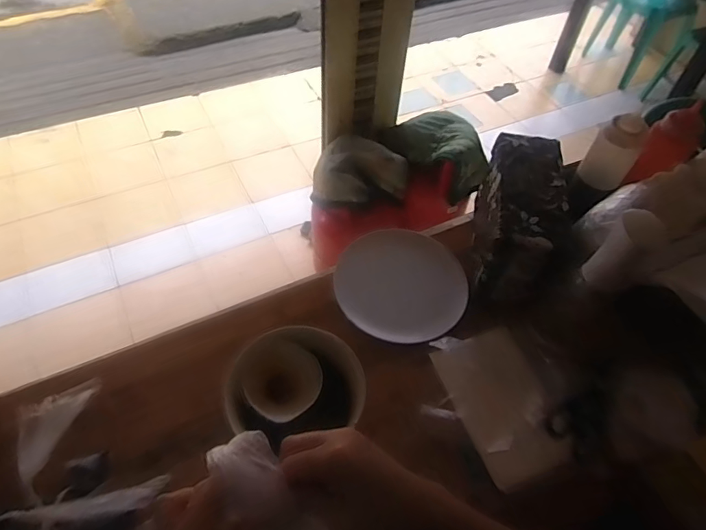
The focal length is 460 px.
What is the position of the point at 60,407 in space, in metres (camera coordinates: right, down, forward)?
(-0.356, 0.174, 0.567)

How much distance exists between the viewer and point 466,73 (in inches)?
104.49

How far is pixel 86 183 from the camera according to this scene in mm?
2018

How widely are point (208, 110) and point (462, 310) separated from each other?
2000 mm

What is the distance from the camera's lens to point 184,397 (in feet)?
2.209

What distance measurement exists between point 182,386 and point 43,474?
0.191 metres

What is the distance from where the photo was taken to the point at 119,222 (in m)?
1.886

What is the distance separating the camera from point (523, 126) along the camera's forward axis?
7.870ft

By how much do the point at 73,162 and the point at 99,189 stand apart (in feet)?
0.721

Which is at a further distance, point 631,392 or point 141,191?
point 141,191

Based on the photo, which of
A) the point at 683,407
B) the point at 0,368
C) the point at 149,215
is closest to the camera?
the point at 683,407

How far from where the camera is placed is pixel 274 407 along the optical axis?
2.026 ft

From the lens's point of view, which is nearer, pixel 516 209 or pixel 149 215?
pixel 516 209

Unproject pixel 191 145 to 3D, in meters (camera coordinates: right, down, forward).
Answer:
(-0.765, -0.567, 2.197)

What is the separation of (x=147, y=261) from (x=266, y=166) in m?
0.670

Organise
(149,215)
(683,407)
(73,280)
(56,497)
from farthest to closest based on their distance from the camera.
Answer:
1. (149,215)
2. (73,280)
3. (683,407)
4. (56,497)

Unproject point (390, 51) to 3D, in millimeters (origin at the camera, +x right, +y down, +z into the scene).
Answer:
(107, -613, 1328)

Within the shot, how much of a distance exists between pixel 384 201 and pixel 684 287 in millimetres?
919

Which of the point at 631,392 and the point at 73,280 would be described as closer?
the point at 631,392

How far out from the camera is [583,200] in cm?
82.3

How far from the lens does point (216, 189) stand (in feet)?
6.672

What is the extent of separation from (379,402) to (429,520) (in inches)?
12.56

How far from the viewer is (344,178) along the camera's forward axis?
4.260 feet
